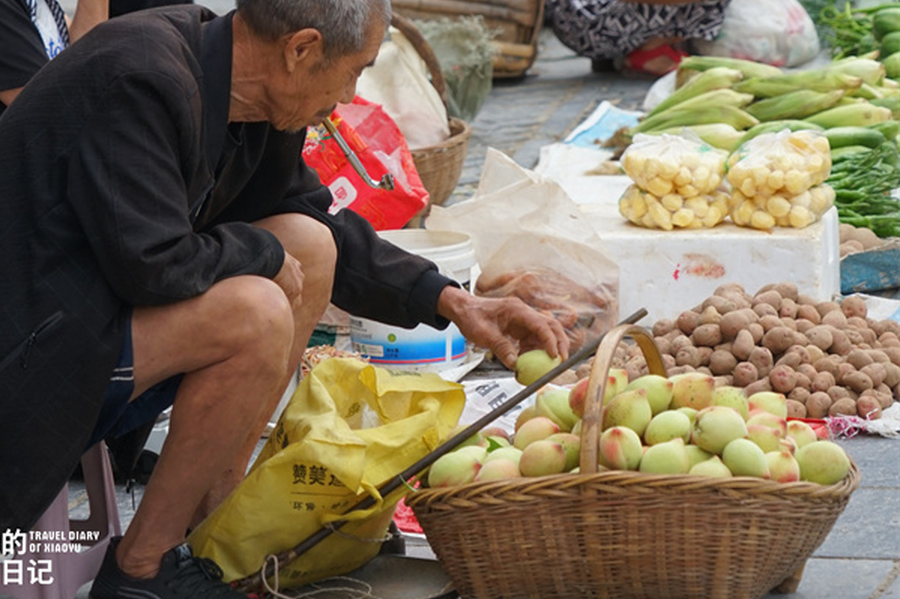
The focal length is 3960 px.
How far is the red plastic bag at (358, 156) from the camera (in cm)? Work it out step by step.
Edge pixels: (338, 106), (400, 228)
Physical size ≈ 32.3 cm
Apparent size = √((400 − 338)² + (228 − 106)²) = 137 px
Depth = focal length × physical size / apparent size = 3960 × 32.3 / 137 = 933.6 cm
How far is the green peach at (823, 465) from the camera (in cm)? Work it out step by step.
Edge pixels: (798, 462), (851, 462)
Physical size ≈ 8.5 cm
Apparent size = 851 − 798 = 53 px
Depth = focal length × physical size / apparent size = 3960 × 8.5 / 53 = 635.1 cm
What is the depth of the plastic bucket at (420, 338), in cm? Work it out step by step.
Edge pixels: (415, 228), (415, 369)
Physical size ≈ 30.0 cm
Apparent size = 369 − 228 = 141 px
Depth = focal length × physical size / apparent size = 3960 × 30.0 / 141 = 842.6 cm
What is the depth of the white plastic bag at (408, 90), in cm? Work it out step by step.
Edge pixels: (374, 61), (449, 136)
Physical size ≈ 28.6 cm
Apparent size = √((449 − 374)² + (136 − 61)²) = 106 px
Depth = focal length × physical size / apparent size = 3960 × 28.6 / 106 = 1068.5 cm
